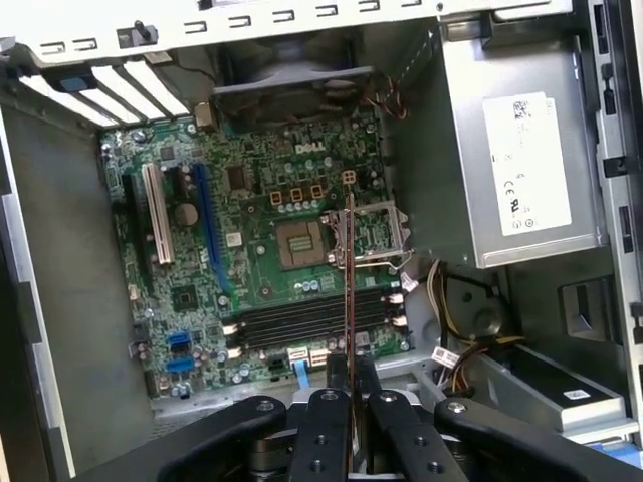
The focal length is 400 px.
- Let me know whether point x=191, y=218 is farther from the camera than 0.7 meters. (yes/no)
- no
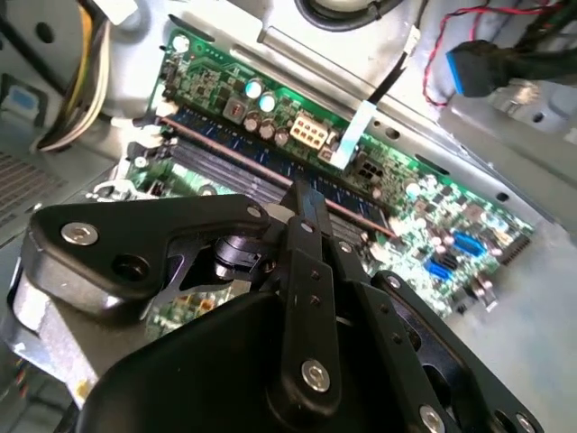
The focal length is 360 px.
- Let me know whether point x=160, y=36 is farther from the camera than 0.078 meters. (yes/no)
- yes
